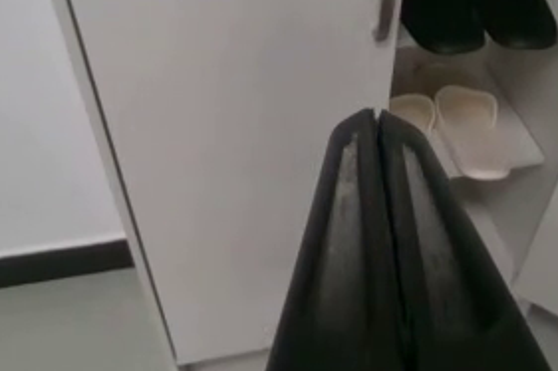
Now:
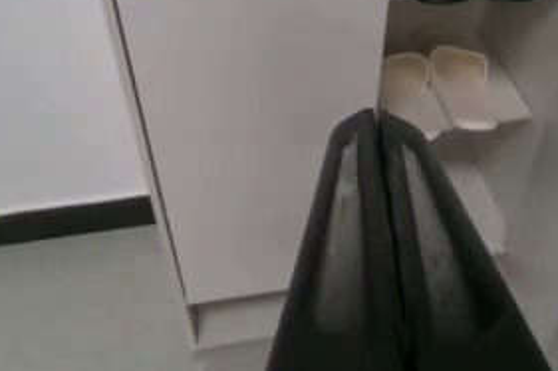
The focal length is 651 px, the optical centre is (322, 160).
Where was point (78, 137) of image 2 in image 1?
[61, 181]
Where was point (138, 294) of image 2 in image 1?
[126, 345]
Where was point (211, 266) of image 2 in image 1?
[202, 328]
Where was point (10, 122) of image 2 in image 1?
out of view
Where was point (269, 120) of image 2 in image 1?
[262, 181]
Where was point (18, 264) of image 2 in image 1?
out of view
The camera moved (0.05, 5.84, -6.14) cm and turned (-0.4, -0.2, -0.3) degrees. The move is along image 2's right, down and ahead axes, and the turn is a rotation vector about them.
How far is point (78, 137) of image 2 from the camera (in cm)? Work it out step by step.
Same point in image 1: (61, 181)
Lens distortion: small
Corrected for the turn = (61, 181) rotated by (0.4, 0.2, 0.3) degrees = (64, 175)
Parallax in y = 175 - 137 = 38 px
Pixels from centre = 175 - 160 = 15 px
Depth = (focal length × move down - pixels from centre × move ahead) / parallax = (651 × 5.84 - 15 × (-6.14)) / 38 = (3801.84 - (-92.1)) / 38 = 3893.94 / 38 = 102.5 cm
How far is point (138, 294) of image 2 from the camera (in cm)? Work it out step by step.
Same point in image 1: (126, 345)
Lens distortion: small
Corrected for the turn = (126, 345) rotated by (0.4, 0.2, 0.3) degrees = (128, 339)
Parallax in y = 339 - 294 = 45 px
Pixels from centre = 339 - 160 = 179 px
Depth = (focal length × move down - pixels from centre × move ahead) / parallax = (651 × 5.84 - 179 × (-6.14)) / 45 = (3801.84 - (-1099.06)) / 45 = 4900.9 / 45 = 108.9 cm
